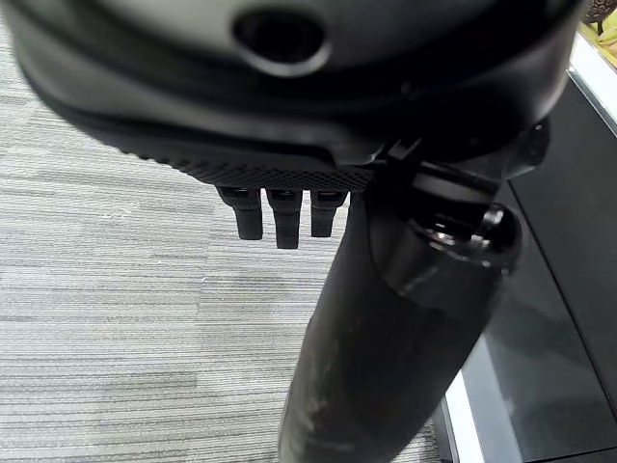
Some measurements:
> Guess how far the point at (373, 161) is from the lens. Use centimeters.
6 centimeters.
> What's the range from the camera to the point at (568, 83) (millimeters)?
482 millimeters.
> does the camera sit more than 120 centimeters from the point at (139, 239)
No.
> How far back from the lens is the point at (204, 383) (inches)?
22 inches.
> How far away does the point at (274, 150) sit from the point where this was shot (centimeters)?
6 centimeters.
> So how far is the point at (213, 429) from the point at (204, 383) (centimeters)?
8 centimeters.
